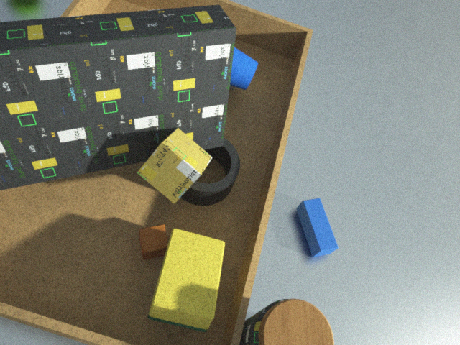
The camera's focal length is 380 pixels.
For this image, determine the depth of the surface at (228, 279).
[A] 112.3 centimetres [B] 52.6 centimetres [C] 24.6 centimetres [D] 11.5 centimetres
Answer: B
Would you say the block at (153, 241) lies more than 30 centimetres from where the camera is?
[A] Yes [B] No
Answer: A
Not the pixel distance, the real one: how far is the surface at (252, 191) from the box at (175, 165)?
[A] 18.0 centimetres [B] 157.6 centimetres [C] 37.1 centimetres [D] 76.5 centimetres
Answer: A
